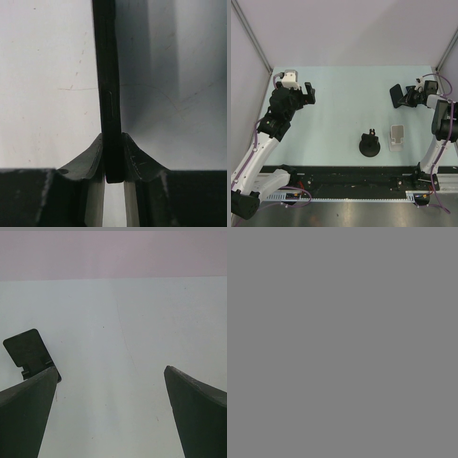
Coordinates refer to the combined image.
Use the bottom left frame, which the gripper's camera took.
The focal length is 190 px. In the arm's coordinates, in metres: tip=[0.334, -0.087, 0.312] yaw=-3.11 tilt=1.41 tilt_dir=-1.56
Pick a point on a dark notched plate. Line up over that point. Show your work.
Dark notched plate: pixel (29, 351)
Where the gripper would land: (102, 422)
Gap right in the picture ≈ -0.155 m
Gap up in the picture ≈ 0.124 m
Picture right, in the arm's axes = (cos(yaw), sin(yaw)) = (cos(-3.11), sin(-3.11)) = (-1.000, -0.032)
Picture up, in the arm's axes = (-sin(yaw), cos(yaw)) = (0.032, -1.000)
Move = gap right × picture right + gap up × picture up = -0.155 × (-1.000, -0.032) + 0.124 × (0.032, -1.000) = (0.159, -0.119) m
Goal = tip + move = (0.334, -0.087) + (0.159, -0.119) = (0.493, -0.206) m
Length of the move = √(0.159² + (-0.119)²) = 0.199 m
Lined up before the move (within 0.02 m)? 0.199 ≥ 0.02, so no
